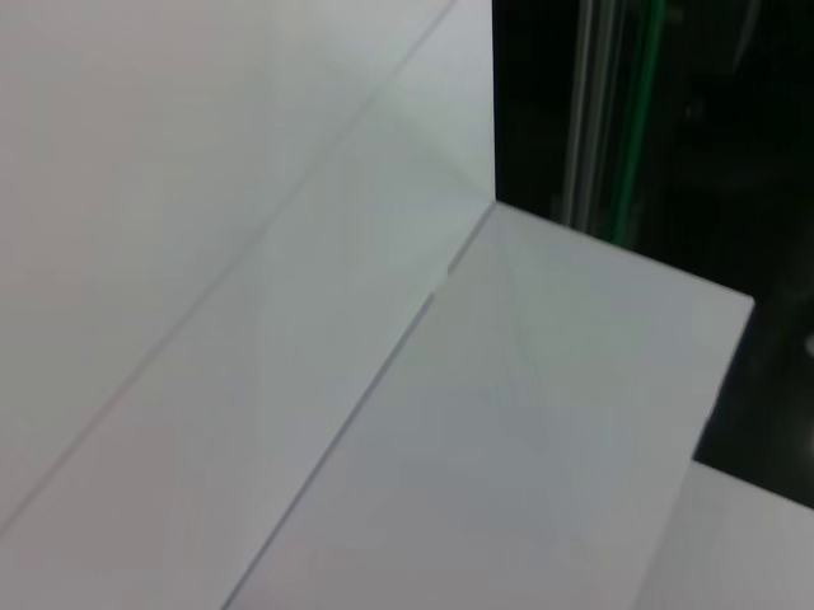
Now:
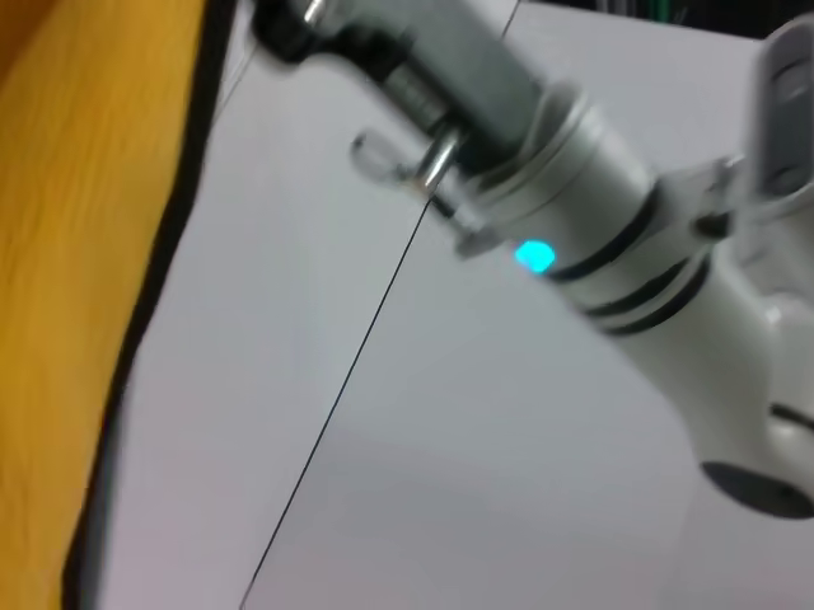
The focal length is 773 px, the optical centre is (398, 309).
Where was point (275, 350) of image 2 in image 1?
[200, 522]
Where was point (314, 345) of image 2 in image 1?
[240, 516]
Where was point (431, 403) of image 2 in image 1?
[346, 589]
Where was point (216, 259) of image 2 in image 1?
[162, 436]
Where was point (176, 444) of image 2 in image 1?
out of view
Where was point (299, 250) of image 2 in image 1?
[243, 425]
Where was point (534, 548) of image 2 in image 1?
out of view
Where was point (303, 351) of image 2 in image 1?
[227, 523]
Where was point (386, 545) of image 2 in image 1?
out of view
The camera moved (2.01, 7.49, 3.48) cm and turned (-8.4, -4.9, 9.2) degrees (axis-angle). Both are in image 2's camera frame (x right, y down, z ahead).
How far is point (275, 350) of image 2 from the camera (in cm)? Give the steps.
In image 1: (200, 522)
Lens distortion: small
Corrected for the turn = (200, 522) rotated by (8.4, 4.9, -9.2) degrees = (300, 424)
Parallax in y = 424 - 350 = 74 px
Pixels from centre = 424 - 309 = 115 px
Depth = (focal length × move down - pixels from centre × move ahead) / parallax = (773 × 7.49 - 115 × 3.48) / 74 = (5789.77 - 400.2) / 74 = 5389.57 / 74 = 72.8 cm
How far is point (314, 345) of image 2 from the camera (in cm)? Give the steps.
In image 1: (240, 516)
Lens distortion: small
Corrected for the turn = (240, 516) rotated by (8.4, 4.9, -9.2) degrees = (336, 413)
Parallax in y = 413 - 345 = 68 px
Pixels from centre = 413 - 309 = 104 px
Depth = (focal length × move down - pixels from centre × move ahead) / parallax = (773 × 7.49 - 104 × 3.48) / 68 = (5789.77 - 361.92) / 68 = 5427.85 / 68 = 79.8 cm
